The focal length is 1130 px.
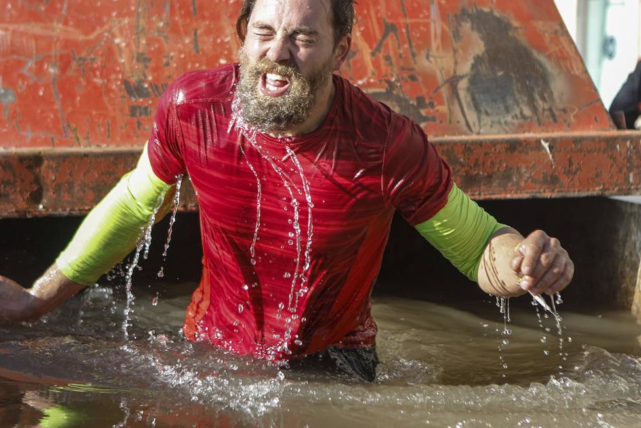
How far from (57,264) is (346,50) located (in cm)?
101

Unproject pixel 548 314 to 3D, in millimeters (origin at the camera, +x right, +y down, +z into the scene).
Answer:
(913, 401, 4508)

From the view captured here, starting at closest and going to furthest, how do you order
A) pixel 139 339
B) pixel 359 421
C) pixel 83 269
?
1. pixel 359 421
2. pixel 83 269
3. pixel 139 339

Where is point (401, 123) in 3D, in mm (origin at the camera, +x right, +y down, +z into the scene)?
(211, -236, 2950)

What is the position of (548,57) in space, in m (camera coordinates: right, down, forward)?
(0.87, -0.60, 4.28)

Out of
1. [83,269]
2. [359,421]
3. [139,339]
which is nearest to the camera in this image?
[359,421]

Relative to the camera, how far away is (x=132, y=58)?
3.91 metres

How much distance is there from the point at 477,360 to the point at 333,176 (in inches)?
47.9

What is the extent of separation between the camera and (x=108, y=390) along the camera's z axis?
9.62 ft

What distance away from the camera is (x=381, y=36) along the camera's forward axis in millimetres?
4145

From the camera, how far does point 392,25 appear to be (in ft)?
13.7

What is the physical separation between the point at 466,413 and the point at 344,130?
0.78 metres

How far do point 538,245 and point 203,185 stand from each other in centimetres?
91

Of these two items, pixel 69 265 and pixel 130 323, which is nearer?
pixel 69 265

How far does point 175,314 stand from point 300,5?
1.75 meters

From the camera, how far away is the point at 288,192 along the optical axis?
9.71 feet

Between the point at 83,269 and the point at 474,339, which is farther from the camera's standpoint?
the point at 474,339

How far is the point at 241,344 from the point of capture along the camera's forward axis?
10.5 ft

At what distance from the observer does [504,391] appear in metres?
3.09

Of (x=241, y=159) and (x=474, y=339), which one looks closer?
(x=241, y=159)

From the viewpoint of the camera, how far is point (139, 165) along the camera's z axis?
317 cm

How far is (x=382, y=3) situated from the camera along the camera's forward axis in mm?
4214

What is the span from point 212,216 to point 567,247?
86.4 inches
